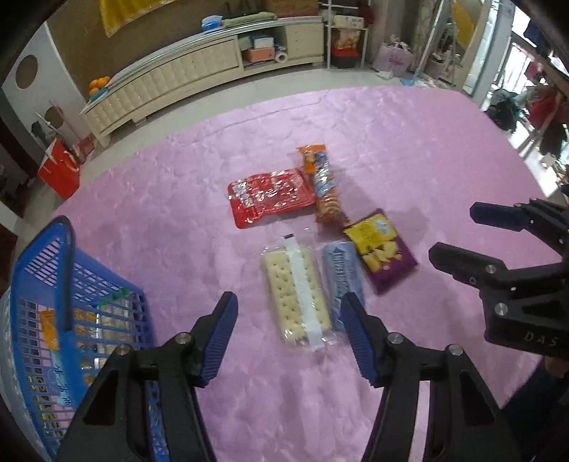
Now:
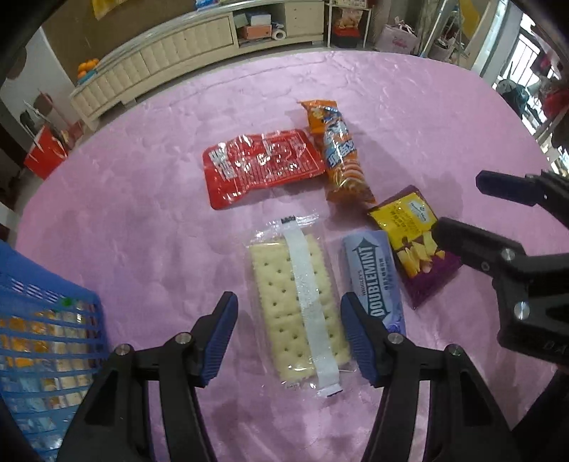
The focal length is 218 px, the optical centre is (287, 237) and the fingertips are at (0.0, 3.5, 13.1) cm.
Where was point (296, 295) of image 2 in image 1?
[293, 283]
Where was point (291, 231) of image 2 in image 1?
[290, 243]
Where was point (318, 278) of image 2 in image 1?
[308, 272]
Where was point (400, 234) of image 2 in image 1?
[365, 243]
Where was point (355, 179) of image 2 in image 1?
[334, 207]
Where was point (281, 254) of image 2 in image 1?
[283, 258]
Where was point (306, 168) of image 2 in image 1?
[302, 200]
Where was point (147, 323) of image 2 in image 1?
[188, 307]
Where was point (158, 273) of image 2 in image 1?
[197, 272]
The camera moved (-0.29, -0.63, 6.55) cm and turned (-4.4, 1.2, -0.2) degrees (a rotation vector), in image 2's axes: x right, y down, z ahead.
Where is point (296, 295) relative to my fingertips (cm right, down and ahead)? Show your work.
In image 1: (293, 283)
Lens distortion: small
Corrected for the turn = (293, 283) rotated by (4.4, -1.2, 0.2) degrees = (288, 266)
Parallax in y = 266 - 295 = -29 px
Pixels from centre = 266 - 237 = 29 px
Depth = (focal length × move down - pixels from centre × move ahead) / parallax = (218 × (-0.63) - 29 × 6.55) / (-29) = (-137.34 - 189.95) / (-29) = -327.29 / (-29) = 11.3 cm
Right of the camera = (x - centre x) × depth / focal length = (296 - 287) × 11.3 / 218 = 0.5 cm
Down from the camera = (y - centre y) × depth / focal length = (295 - 237) × 11.3 / 218 = 3.0 cm
Offset = (right, down, depth) - fingertips = (0.5, 3.0, 11.3) - (0.0, 3.5, 13.1) = (0.5, -0.5, -1.8) cm
Is that point where the fingertips would close? yes
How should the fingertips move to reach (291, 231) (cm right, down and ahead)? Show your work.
In image 1: (290, 243)
Lens distortion: small
Corrected for the turn = (290, 243) rotated by (4.4, -1.2, 0.2) degrees = (285, 226)
Parallax in x = 285 - 291 = -6 px, too small to triangulate
Depth by eye ≈ 12.5 cm
Right of the camera = (x - centre x) × depth / focal length = (291 - 287) × 12.5 / 218 = 0.2 cm
Down from the camera = (y - centre y) × depth / focal length = (231 - 237) × 12.5 / 218 = -0.3 cm
Offset = (right, down, depth) - fingertips = (0.2, -0.3, 12.5) - (0.0, 3.5, 13.1) = (0.2, -3.8, -0.6) cm
Is that point where the fingertips would close? no
